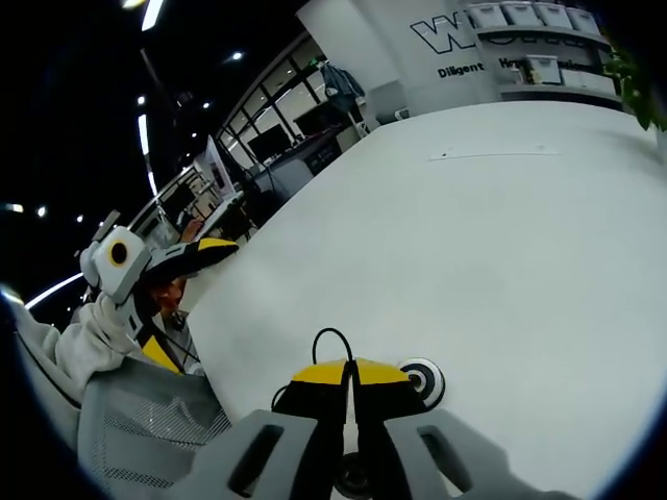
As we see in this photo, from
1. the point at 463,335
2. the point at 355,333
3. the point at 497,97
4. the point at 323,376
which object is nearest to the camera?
the point at 323,376

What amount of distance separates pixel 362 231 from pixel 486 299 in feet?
0.708

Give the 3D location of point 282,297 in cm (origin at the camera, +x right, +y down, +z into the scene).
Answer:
(-9.2, 6.2, 31.6)

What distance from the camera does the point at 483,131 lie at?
41.8 cm

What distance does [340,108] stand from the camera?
2.056 metres

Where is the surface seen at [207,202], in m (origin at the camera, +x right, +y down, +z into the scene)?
(-2.796, -1.087, 3.783)

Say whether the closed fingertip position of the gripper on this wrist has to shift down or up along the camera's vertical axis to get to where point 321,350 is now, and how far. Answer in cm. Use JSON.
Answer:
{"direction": "down", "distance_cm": 3.7}

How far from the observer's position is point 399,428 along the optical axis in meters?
0.049

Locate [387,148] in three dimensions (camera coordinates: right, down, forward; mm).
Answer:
(133, -338, 626)

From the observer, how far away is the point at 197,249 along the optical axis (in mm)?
206

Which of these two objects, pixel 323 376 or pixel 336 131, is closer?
pixel 323 376

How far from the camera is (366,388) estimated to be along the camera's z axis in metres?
0.077

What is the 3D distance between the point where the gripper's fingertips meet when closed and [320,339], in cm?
11.0

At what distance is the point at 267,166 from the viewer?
2.397 metres

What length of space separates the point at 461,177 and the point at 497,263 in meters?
0.200

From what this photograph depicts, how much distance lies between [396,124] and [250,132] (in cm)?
459.8

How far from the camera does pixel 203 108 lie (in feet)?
9.812

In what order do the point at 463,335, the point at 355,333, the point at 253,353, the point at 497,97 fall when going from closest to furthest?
1. the point at 463,335
2. the point at 355,333
3. the point at 253,353
4. the point at 497,97

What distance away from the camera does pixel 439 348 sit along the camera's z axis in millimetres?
157

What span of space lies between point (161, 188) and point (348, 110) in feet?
16.507

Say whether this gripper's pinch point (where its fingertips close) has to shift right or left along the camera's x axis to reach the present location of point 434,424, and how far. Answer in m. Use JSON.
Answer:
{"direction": "right", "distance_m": 0.023}

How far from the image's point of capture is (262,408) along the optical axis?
0.184 metres

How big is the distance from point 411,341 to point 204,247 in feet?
0.750

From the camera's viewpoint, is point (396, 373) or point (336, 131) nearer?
point (396, 373)

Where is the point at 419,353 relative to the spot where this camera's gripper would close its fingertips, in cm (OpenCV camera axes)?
(5.8, 2.0, 3.8)

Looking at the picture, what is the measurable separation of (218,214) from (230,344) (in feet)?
1.846

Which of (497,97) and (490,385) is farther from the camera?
(497,97)
